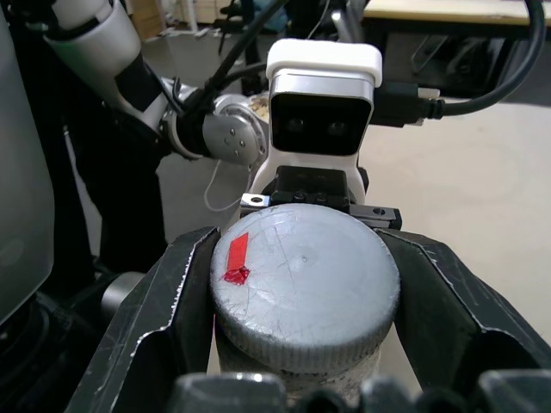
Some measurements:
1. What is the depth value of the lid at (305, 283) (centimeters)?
It's roughly 7.8 cm from the lens.
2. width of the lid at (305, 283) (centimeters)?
Roughly 4.3 cm.
